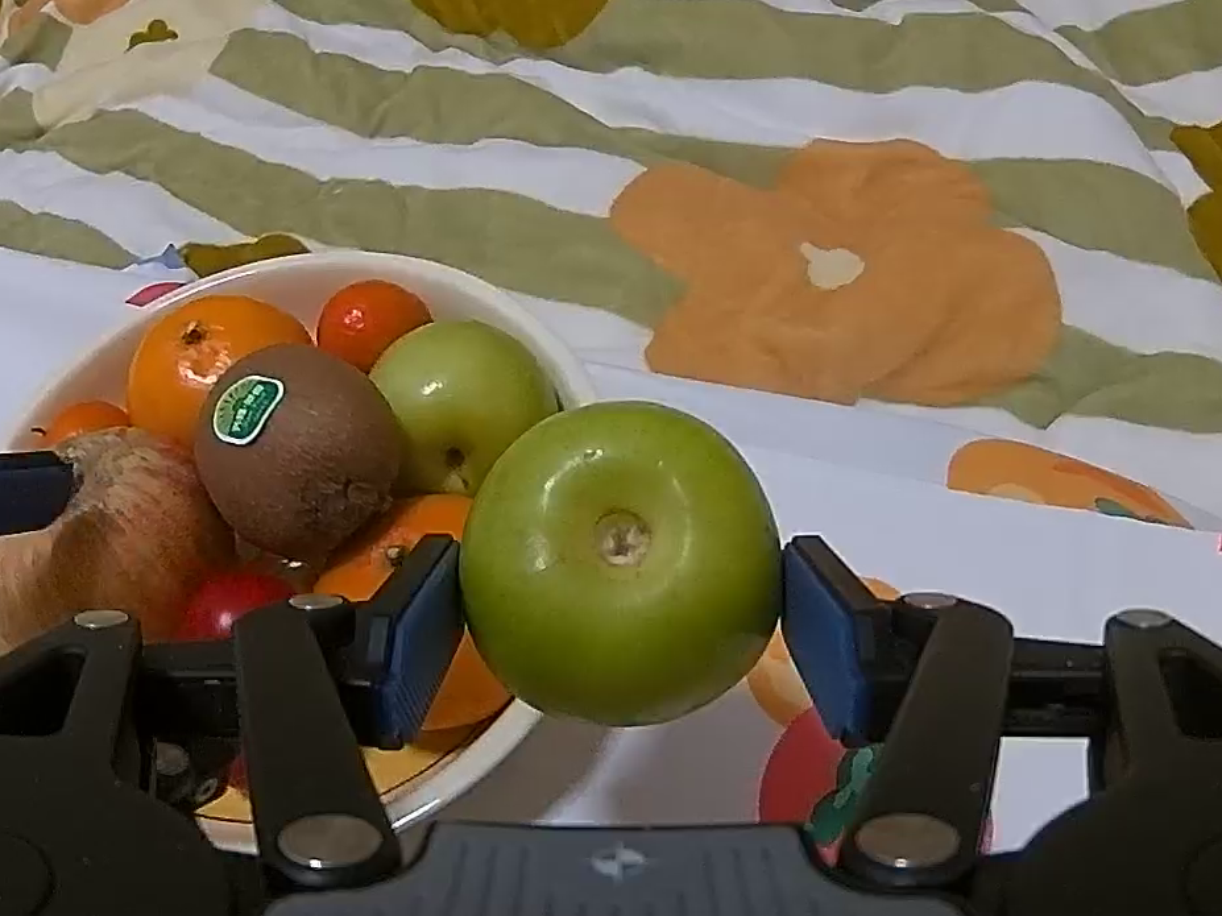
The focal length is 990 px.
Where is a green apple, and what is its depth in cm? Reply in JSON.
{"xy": [617, 544], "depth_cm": 12.9}
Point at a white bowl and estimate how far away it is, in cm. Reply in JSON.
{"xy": [413, 794], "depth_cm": 19.3}
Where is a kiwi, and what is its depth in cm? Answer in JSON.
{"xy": [295, 443], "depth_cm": 20.8}
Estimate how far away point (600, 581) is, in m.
0.12
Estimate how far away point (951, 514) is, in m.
0.27
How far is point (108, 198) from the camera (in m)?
0.74
